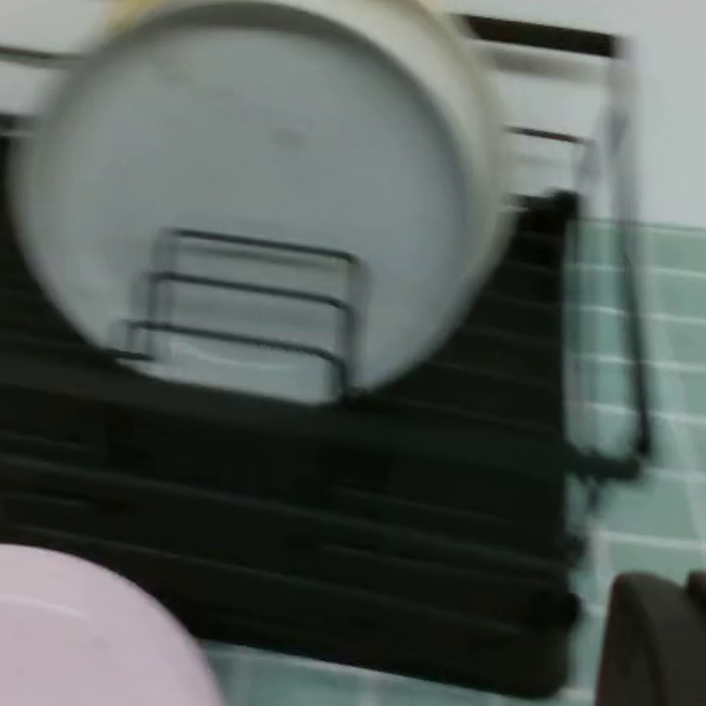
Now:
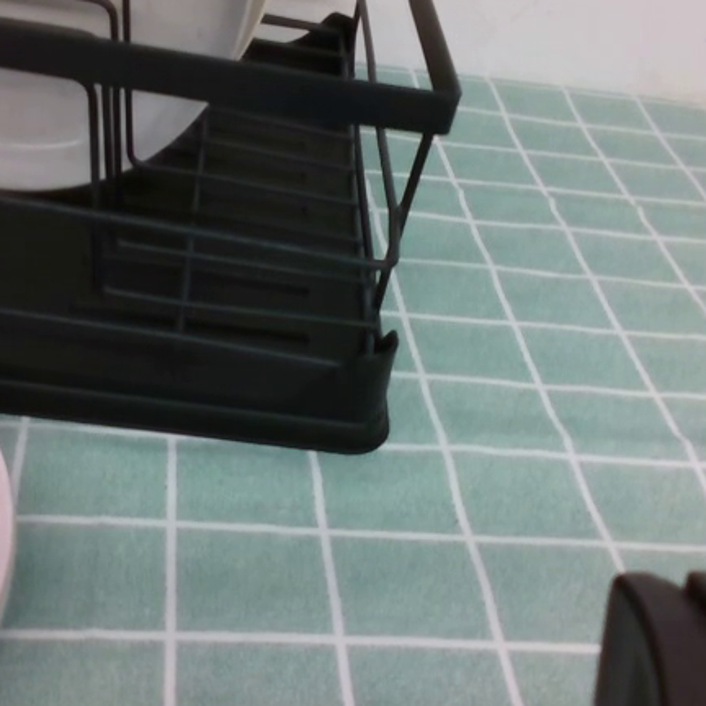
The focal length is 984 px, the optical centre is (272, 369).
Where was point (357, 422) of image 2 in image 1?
[538, 679]
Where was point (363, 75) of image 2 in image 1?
[578, 243]
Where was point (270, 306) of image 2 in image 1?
[464, 547]
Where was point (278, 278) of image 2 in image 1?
[474, 514]
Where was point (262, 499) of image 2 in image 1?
out of view
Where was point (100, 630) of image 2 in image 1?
out of view
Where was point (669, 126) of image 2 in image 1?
out of view
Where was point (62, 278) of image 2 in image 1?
[281, 512]
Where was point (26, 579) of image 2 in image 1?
out of view
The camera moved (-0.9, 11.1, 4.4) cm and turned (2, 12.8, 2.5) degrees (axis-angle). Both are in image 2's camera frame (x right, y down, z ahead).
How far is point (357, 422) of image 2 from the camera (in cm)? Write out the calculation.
Match in image 1: (538, 679)
Lens distortion: small
Corrected for the turn = (538, 679) rotated by (-2, -12.8, -2.5) degrees = (327, 699)
Disparity in y = 699 − 422 = 277 px
Pixels from centre = 699 − 369 = 330 px
Depth = (focal length × move down − pixels from centre × move ahead) ÷ disparity = (984 × 11.1 − 330 × 4.4) ÷ 277 = (10922.4 − 1452) ÷ 277 = 9470.4 ÷ 277 = 34.2 cm
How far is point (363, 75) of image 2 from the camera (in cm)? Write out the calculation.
Match in image 1: (578, 243)
Lens distortion: small
Corrected for the turn = (578, 243) rotated by (-2, -12.8, -2.5) degrees = (344, 274)
Disparity in y = 274 − 75 = 199 px
Pixels from centre = 274 − 369 = -95 px
Depth = (focal length × move down − pixels from centre × move ahead) ÷ disparity = (984 × 11.1 − (-95) × 4.4) ÷ 199 = (10922.4 − (-418)) ÷ 199 = 11340.4 ÷ 199 = 57.0 cm
